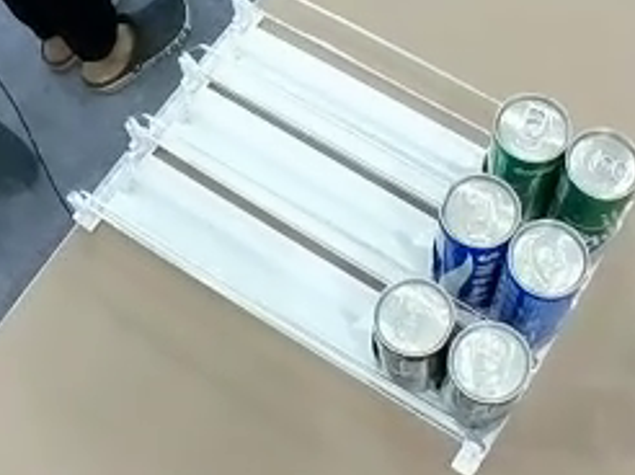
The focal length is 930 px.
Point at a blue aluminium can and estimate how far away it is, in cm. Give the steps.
Location: (483, 207)
Edge pixels: (440, 227), (503, 249)
Size in pixels = √((503 - 440)² + (249 - 227)²) = 67 px
True size ≈ 4.2 cm
Depth = focal length × true size / size in pixels = 930 × 4.2 / 67 = 58.3 cm
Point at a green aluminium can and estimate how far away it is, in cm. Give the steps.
Location: (530, 130)
Edge pixels: (491, 147), (562, 163)
Size in pixels = √((562 - 491)² + (163 - 147)²) = 73 px
True size ≈ 4.8 cm
Depth = focal length × true size / size in pixels = 930 × 4.8 / 73 = 61.2 cm
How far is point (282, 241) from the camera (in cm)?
73.0
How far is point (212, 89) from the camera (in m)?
0.789
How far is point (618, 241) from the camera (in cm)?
71.3
